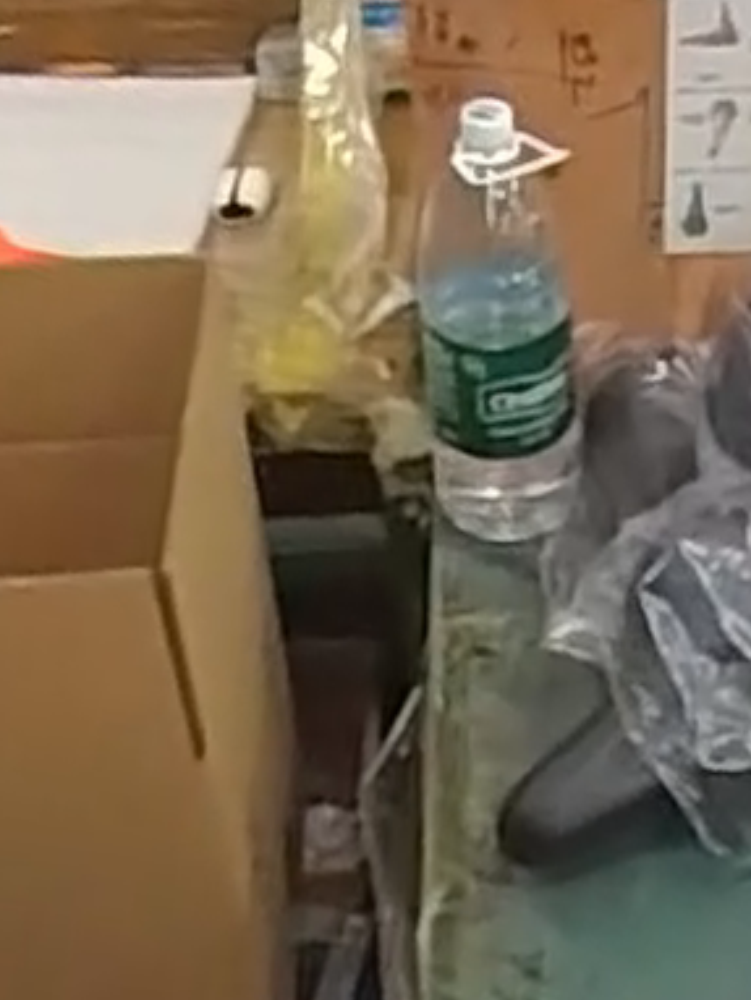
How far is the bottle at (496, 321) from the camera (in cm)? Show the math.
Edge pixels: (488, 97), (508, 547)
Actual size ≈ 30.4 cm
Apparent size = √((508 - 488)² + (547 - 97)²) = 450 px
Focal length ≈ 1800 px
Depth = focal length × actual size / apparent size = 1800 × 30.4 / 450 = 121.6 cm
